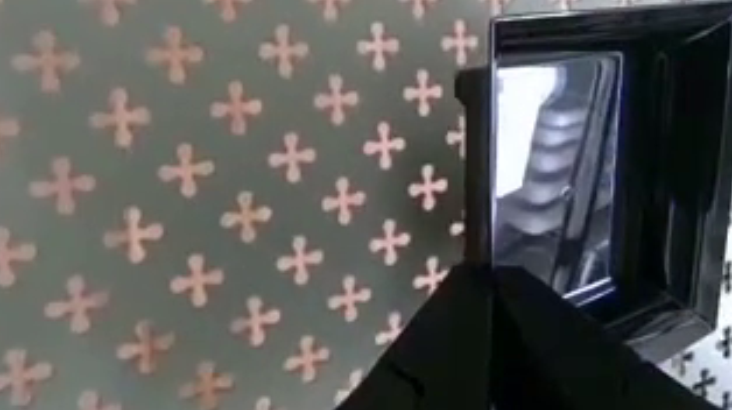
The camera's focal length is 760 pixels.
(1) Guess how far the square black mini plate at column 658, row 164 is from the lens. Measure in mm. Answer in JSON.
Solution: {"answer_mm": 133}
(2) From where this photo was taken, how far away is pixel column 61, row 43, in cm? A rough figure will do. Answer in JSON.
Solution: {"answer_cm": 10}
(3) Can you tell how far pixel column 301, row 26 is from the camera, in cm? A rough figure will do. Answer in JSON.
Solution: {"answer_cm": 11}
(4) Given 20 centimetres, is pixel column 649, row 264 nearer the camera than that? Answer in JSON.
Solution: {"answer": true}
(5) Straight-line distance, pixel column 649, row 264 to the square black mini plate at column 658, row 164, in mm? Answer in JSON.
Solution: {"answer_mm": 19}
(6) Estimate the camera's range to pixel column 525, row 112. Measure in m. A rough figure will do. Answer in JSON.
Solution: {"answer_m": 0.12}
